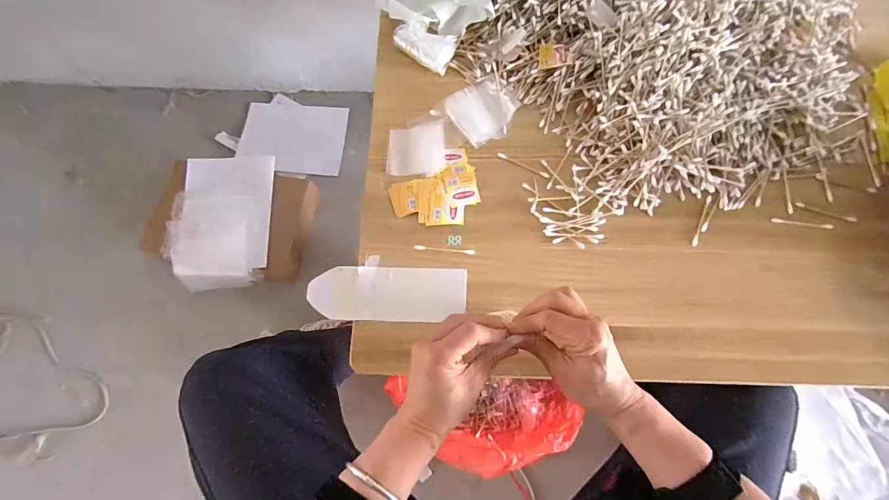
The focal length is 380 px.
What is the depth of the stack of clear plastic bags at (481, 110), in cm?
52.5
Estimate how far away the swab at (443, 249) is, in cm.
48.3
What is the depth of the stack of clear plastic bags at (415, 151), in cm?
51.0
